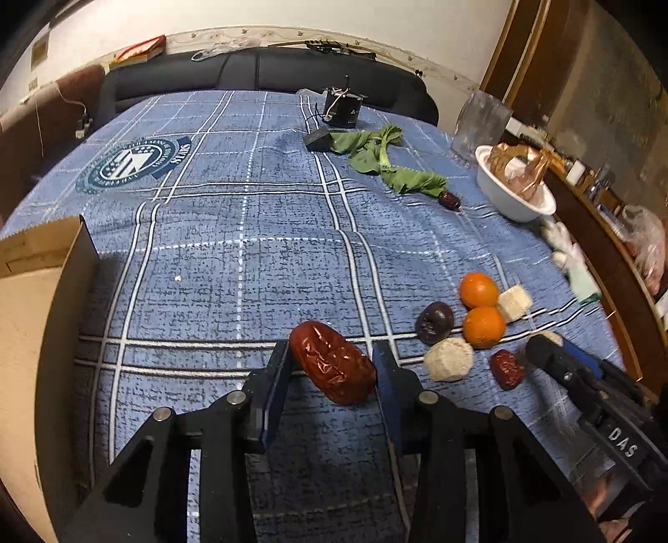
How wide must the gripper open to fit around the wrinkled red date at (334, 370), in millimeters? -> Close to 25 mm.
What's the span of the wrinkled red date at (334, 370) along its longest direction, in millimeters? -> It comes to about 46 mm.
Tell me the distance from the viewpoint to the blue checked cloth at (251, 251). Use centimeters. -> 16.1 cm or so.
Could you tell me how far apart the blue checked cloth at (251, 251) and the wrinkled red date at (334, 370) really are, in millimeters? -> About 97 mm.
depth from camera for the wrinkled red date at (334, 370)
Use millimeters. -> The wrinkled red date at (334, 370) sits about 104 mm away.
